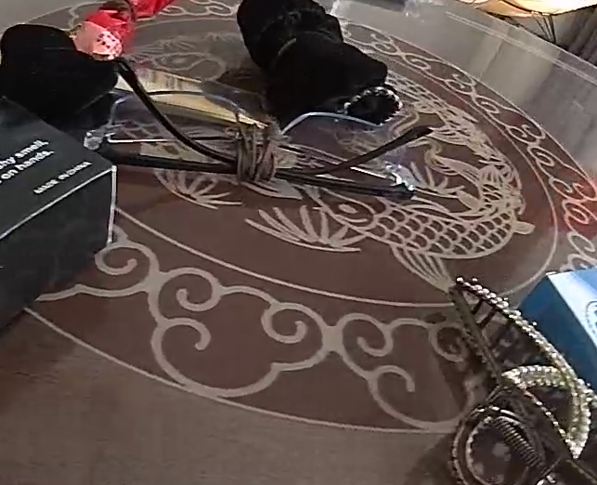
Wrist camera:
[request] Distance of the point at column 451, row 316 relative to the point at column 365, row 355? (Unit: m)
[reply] 0.045 meters
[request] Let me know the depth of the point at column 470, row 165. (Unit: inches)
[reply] 11.6 inches
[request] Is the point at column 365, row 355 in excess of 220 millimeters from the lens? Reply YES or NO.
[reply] NO
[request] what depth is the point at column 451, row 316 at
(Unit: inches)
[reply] 8.1 inches
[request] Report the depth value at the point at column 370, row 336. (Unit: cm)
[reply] 18.6 centimeters
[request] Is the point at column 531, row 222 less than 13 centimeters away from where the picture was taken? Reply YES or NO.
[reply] NO
